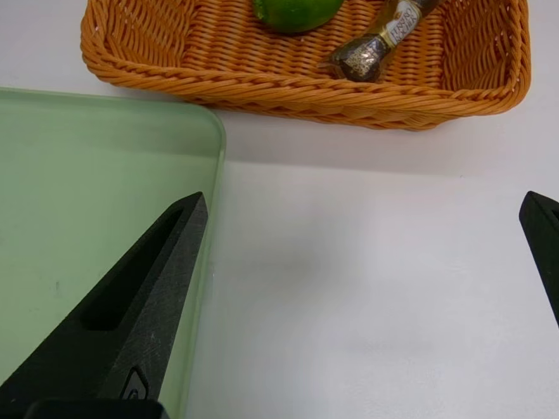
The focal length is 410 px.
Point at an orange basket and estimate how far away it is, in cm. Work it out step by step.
Pixel: (310, 94)
Opposite edges: (84, 61), (529, 61)
Apparent span = 529 - 84 = 445 px
Actual span: about 29.0 cm
Distance from the camera = focal length * actual span / apparent span = 410 * 29.0 / 445 = 26.7 cm
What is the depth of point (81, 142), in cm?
33.4
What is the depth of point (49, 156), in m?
0.329
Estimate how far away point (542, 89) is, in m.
0.375
